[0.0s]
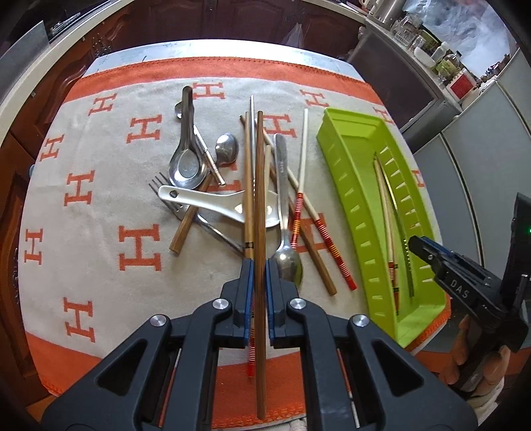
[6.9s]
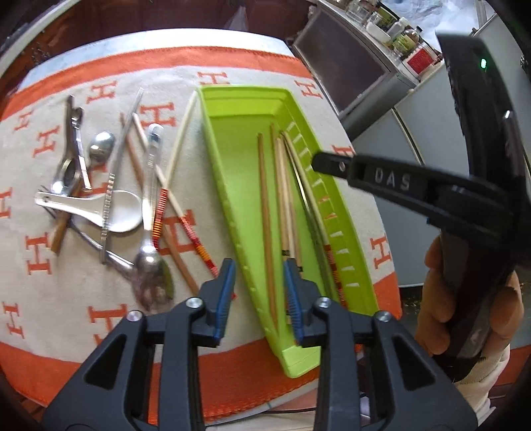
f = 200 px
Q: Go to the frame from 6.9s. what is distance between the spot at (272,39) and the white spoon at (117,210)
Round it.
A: 50 centimeters
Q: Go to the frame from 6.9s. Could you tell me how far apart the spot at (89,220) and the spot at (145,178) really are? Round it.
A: 8 centimeters
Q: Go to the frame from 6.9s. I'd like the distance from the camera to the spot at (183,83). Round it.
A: 24 centimeters
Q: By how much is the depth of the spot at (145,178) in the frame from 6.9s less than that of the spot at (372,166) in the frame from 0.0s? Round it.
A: 8 centimeters
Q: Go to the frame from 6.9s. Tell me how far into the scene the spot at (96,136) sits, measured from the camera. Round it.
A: 17 centimeters
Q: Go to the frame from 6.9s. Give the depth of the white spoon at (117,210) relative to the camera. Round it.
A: 16 centimeters
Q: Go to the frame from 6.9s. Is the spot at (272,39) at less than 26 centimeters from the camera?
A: Nope
